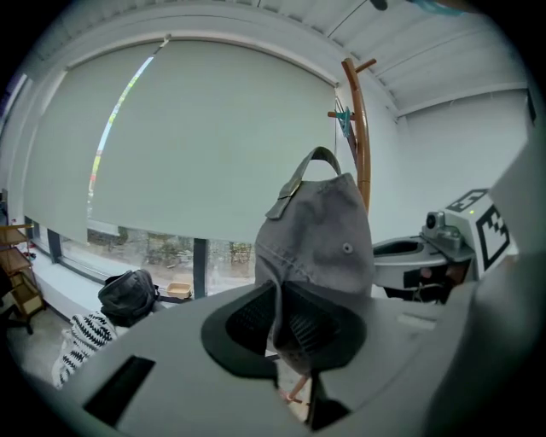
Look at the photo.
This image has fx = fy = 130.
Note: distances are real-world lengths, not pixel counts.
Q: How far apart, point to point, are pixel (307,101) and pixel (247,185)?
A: ~880 mm
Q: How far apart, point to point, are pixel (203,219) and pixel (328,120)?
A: ~1250 mm
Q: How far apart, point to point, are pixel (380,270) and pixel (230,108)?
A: ~1014 mm
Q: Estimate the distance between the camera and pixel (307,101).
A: ~844 mm
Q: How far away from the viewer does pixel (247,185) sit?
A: ~760 mm
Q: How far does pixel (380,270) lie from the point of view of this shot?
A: ~106 mm
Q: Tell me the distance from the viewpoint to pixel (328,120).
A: ~931 mm
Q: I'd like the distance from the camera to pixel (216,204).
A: ~705 mm
